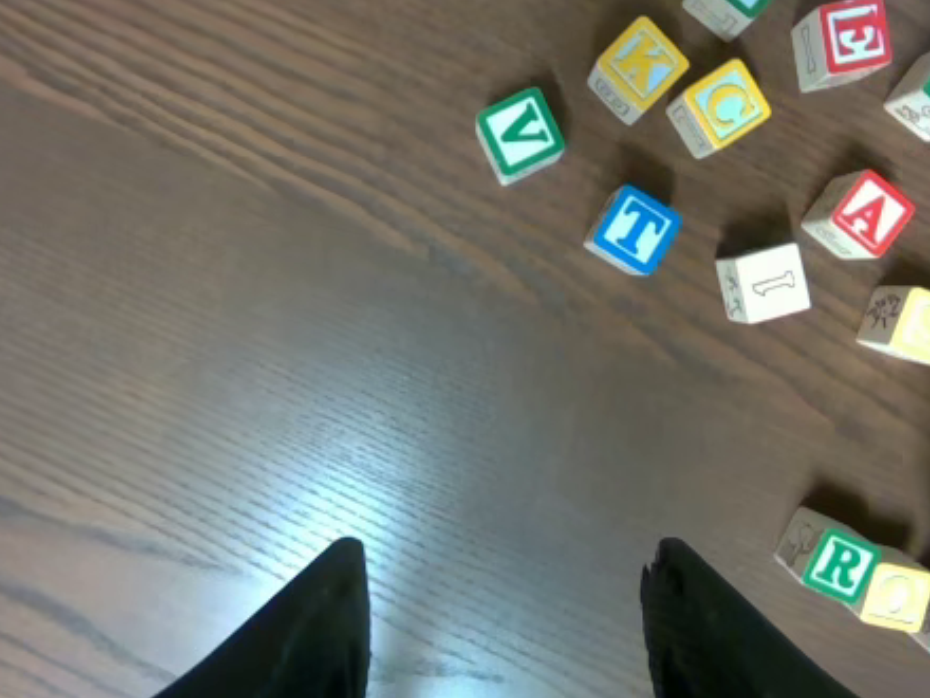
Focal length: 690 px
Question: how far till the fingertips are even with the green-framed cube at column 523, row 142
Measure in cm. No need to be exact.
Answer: 23 centimeters

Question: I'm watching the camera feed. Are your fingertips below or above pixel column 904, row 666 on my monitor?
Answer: above

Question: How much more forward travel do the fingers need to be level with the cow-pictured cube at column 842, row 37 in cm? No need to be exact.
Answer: 25 centimeters

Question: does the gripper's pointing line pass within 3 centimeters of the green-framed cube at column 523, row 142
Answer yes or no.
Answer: yes

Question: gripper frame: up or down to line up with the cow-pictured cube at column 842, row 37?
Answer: up

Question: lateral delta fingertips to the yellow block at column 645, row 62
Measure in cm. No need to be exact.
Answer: right: 6 centimeters

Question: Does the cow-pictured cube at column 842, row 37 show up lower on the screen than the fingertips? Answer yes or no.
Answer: no

